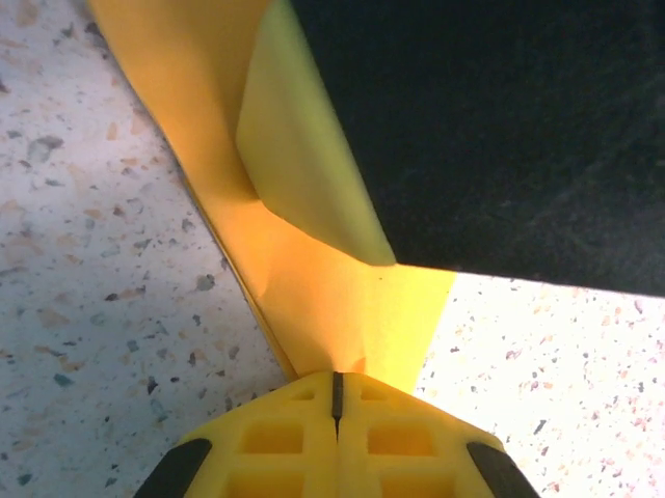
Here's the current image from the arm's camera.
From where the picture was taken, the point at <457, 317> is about 10.8 cm away.
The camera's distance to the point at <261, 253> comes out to 8.5 cm.
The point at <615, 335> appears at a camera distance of 13.3 cm.
